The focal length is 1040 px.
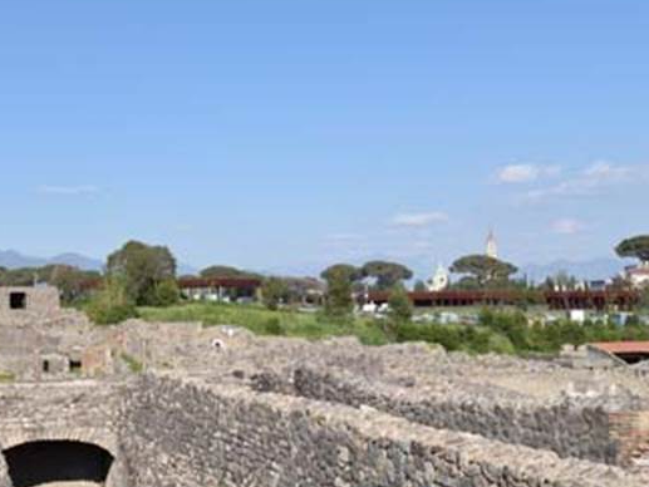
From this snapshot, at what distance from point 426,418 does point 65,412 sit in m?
7.11

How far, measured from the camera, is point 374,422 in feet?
25.8

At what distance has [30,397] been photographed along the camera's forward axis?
52.8 ft

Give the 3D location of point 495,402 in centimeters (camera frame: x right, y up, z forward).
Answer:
(167, -156, 1025)

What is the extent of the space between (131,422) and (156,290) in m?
49.1

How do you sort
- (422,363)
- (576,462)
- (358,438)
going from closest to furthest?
1. (576,462)
2. (358,438)
3. (422,363)

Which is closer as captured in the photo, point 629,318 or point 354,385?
point 354,385

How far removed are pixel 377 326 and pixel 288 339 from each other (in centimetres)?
2257

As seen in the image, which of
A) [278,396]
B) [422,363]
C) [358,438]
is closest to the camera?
[358,438]

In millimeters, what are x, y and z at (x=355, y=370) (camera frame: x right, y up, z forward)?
(459, -1878, 15299)

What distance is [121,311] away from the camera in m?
49.8

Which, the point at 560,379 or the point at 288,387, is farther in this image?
the point at 560,379

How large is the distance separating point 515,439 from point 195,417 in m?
3.79

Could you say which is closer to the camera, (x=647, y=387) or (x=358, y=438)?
(x=358, y=438)

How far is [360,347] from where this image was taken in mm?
22057

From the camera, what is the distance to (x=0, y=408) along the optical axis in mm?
16101

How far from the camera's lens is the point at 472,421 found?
10261 millimetres

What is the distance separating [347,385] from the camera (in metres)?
12.6

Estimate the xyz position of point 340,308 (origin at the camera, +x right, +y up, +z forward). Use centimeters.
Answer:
(101, -408, 6546)

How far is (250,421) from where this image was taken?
991cm

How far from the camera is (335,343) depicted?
2446cm

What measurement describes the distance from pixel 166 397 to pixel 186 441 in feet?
3.65

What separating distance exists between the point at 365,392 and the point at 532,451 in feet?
18.6
